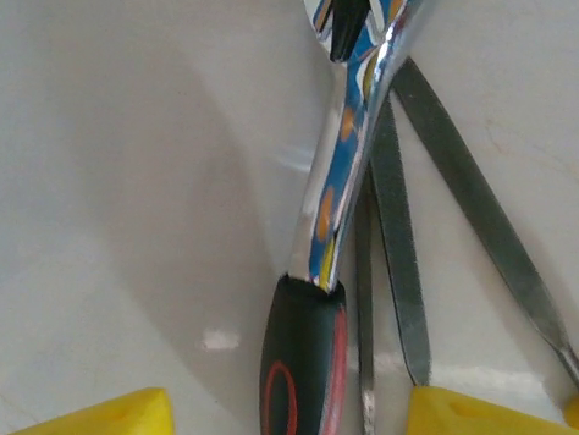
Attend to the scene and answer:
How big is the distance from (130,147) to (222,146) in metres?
0.023

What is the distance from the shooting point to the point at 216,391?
13.3 cm

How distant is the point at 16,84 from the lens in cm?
11.2

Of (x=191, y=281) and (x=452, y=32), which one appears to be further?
(x=191, y=281)

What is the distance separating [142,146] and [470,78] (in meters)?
0.076

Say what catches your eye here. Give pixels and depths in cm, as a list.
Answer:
- ratchet wrench (303, 394): 11.0 cm

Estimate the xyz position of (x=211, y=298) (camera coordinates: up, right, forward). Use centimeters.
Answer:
(-2.1, -2.0, 12.5)

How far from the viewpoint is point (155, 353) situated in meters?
0.131

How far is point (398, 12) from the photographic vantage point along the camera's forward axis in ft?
0.286

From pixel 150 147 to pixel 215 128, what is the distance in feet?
0.054

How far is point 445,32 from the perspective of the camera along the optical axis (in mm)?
103

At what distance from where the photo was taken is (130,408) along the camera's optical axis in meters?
0.080

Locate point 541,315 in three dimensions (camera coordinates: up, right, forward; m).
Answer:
(-0.025, 0.063, 0.119)

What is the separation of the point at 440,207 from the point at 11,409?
0.448 feet

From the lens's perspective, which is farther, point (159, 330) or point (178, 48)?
point (159, 330)

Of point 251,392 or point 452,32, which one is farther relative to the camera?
point 251,392

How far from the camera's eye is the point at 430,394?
0.085 m

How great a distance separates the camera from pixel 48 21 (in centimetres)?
10.7
